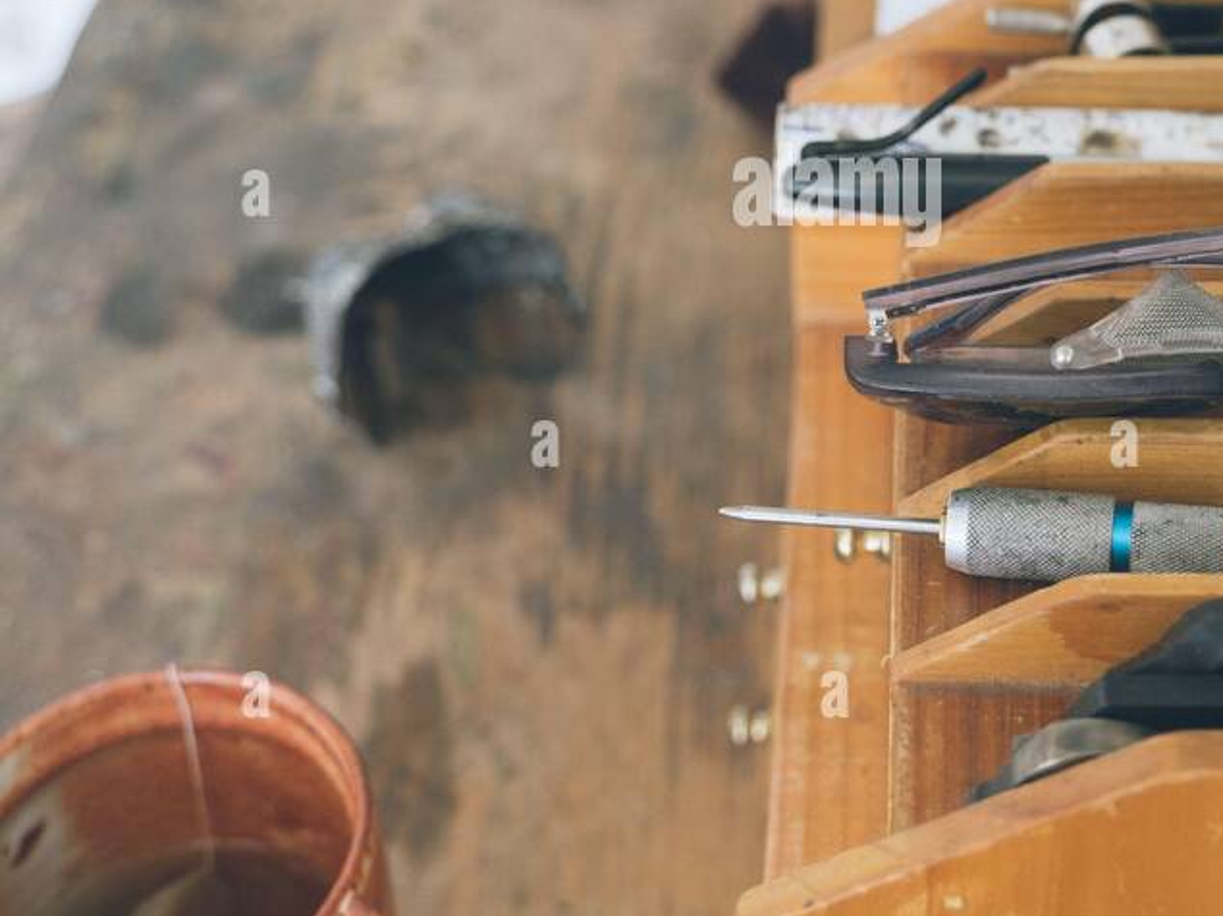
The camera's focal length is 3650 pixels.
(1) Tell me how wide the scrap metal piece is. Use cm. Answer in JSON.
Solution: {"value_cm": 6.9}
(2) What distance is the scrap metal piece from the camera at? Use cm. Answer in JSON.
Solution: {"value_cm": 94.2}
